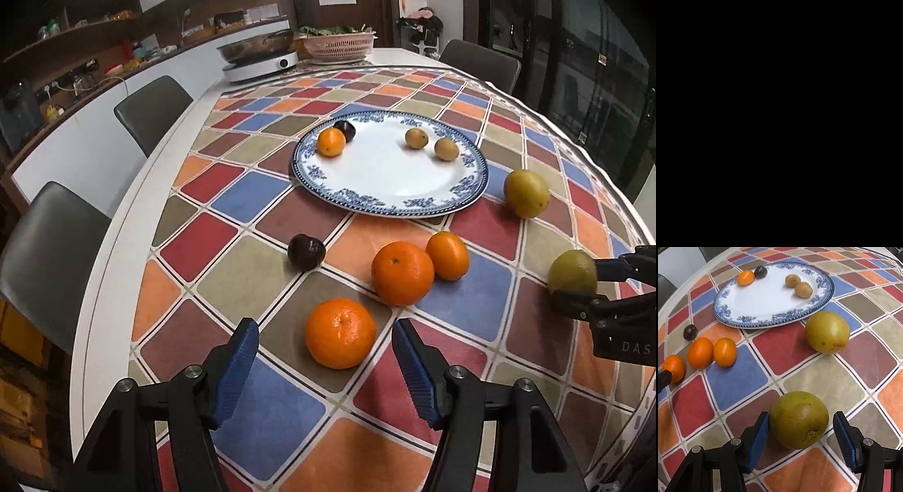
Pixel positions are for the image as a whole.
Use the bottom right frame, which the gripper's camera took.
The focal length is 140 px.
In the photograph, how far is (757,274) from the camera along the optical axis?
0.246 meters

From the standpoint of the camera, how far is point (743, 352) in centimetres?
17.9

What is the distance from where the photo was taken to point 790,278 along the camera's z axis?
20.9 cm

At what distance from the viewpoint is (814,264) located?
0.908 ft

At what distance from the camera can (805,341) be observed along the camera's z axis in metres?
0.174

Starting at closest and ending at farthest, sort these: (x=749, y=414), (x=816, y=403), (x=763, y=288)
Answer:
(x=816, y=403) < (x=749, y=414) < (x=763, y=288)

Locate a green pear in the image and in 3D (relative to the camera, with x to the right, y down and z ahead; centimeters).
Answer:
(799, 420), at (1.2, 3.5, 9.4)

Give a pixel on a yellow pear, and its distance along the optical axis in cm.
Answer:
(827,332), 12.8 cm

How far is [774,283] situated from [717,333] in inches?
5.55

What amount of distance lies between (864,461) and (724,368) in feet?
0.567

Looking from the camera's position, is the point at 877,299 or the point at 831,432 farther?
the point at 877,299

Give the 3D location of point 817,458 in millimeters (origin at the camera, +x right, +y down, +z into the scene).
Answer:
(33, 87, 115)

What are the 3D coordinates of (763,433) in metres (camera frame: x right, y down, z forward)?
(-0.014, 0.046, 0.096)

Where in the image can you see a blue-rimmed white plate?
[744,321]

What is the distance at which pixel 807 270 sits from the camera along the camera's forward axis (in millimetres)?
241

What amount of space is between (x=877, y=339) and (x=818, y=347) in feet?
0.334

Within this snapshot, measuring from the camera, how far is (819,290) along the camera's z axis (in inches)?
8.03

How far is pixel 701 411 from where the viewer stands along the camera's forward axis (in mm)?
152

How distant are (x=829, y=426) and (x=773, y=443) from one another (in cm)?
6.0

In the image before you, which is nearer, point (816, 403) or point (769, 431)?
point (816, 403)
